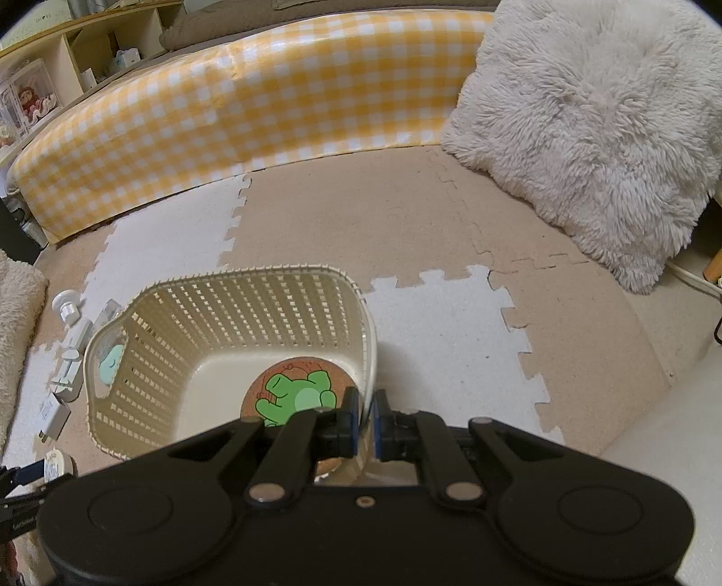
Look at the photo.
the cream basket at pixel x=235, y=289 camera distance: 23 cm
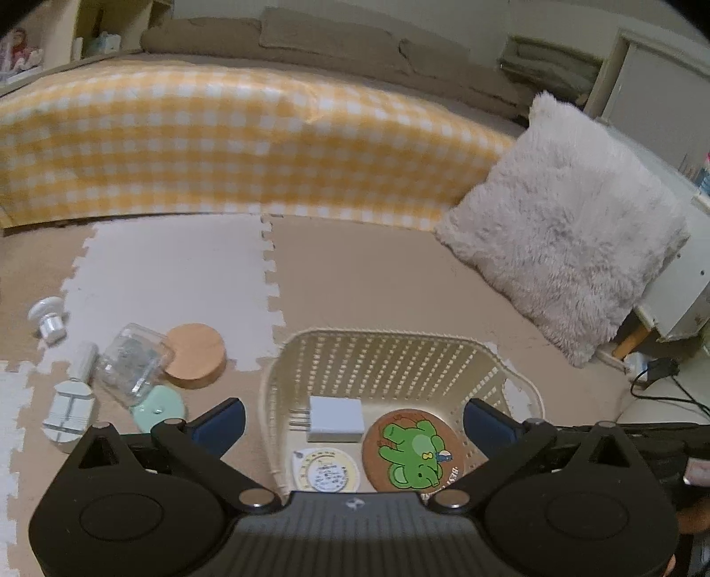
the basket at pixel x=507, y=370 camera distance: 26 cm
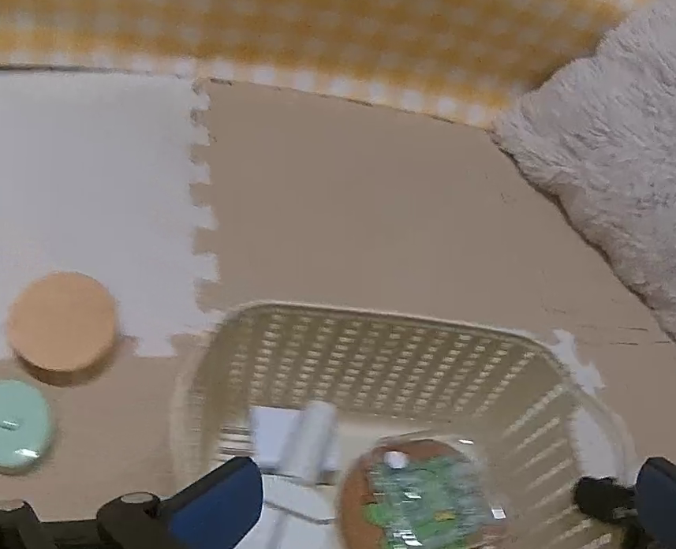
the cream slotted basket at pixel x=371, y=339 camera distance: 29 cm
